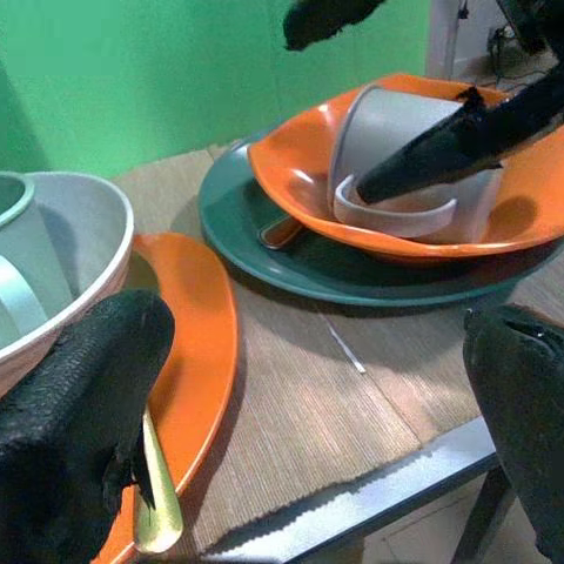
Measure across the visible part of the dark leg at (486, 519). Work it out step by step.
True span ≈ 3.2 cm
Edges: (471, 513), (499, 525)
Span in the image = √((499 - 471)² + (525 - 513)²) = 30 px
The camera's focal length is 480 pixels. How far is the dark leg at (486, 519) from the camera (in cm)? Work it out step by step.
Distance from the camera = focal length × true span / span in the image = 480 × 3.2 / 30 = 51.2 cm
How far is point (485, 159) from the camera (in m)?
0.186
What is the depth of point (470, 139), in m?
0.185
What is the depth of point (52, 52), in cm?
34.5
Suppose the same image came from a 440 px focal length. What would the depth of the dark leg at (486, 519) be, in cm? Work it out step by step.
Distance from the camera = focal length × true span / span in the image = 440 × 3.2 / 30 = 46.9 cm
